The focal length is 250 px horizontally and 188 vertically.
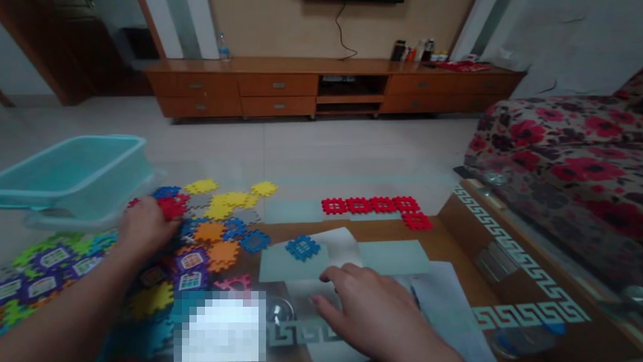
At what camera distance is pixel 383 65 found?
1.986m

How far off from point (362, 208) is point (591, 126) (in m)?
1.118

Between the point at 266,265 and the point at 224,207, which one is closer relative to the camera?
the point at 266,265

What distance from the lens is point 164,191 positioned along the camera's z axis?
0.595 metres

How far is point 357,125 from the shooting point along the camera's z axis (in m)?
1.894

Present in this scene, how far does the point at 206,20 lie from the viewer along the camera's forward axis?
145.7cm

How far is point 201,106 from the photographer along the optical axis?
65.27 inches

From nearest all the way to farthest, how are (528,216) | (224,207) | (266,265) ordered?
(266,265), (224,207), (528,216)

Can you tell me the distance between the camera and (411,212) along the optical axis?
1.897 feet

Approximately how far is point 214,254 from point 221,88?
1.549 metres

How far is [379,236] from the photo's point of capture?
2.924 feet

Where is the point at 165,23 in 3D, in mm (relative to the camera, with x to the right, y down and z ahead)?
(-988, -1305, 1445)

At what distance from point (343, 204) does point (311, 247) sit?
5.98 inches

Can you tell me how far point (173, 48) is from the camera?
1.593 m

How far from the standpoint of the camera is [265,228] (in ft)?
1.755

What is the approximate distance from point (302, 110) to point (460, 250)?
139.3 cm

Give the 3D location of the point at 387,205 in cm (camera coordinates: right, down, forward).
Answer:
(14.9, 7.1, 59.7)

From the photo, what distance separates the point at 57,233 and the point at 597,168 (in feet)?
4.744

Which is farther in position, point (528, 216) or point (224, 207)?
point (528, 216)

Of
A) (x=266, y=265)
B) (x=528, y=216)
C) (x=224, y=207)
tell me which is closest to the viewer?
(x=266, y=265)

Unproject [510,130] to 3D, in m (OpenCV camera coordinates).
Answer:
(0.752, -0.266, 1.021)

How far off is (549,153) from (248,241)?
111.3 cm
